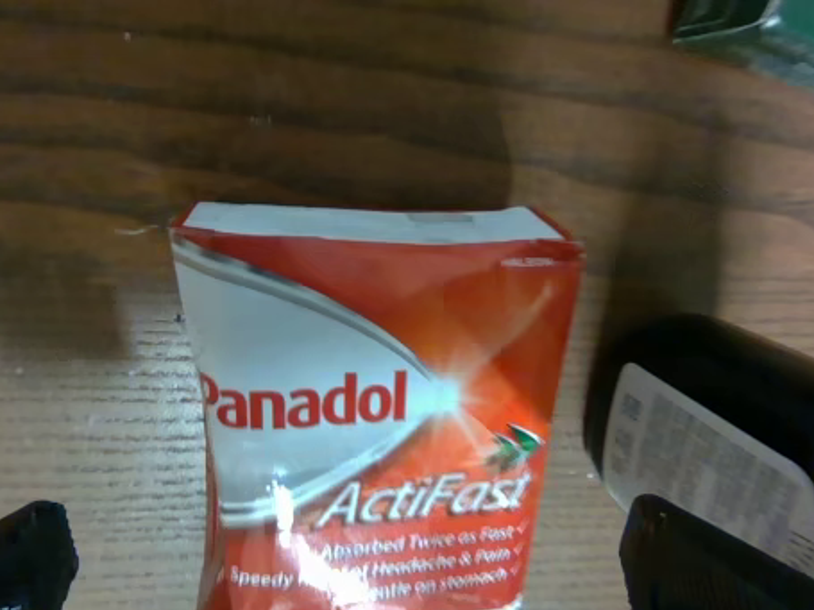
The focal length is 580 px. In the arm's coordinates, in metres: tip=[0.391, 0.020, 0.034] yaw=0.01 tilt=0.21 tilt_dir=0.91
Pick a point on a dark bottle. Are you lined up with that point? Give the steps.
Dark bottle: pixel (736, 430)
Where the gripper would land: (325, 509)
Offset right in the picture ≈ 0.075 m
Offset up in the picture ≈ 0.011 m
Picture right, in the arm's axes = (cos(yaw), sin(yaw)) = (cos(0.01), sin(0.01)) = (1.000, 0.010)
Picture up, in the arm's axes = (-sin(yaw), cos(yaw)) = (-0.010, 1.000)
Move = offset right × picture right + offset up × picture up = 0.075 × (1.000, 0.010) + 0.011 × (-0.010, 1.000) = (0.075, 0.012) m
Goal = tip + move = (0.391, 0.020) + (0.075, 0.012) = (0.466, 0.032) m
Distance to move = √(0.075² + 0.012²) = 0.076 m
Lined up (within 0.02 m)? 0.076 ≥ 0.02, so no
